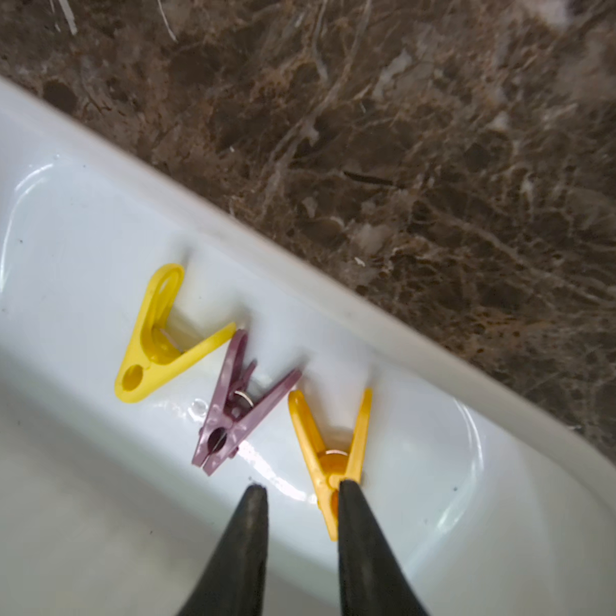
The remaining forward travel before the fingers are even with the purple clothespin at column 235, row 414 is 1.6 inches.
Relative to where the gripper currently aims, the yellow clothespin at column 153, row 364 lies 2.2 inches left and 0.5 inches up.
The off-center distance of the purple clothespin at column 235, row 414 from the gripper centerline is 1.0 inches left.
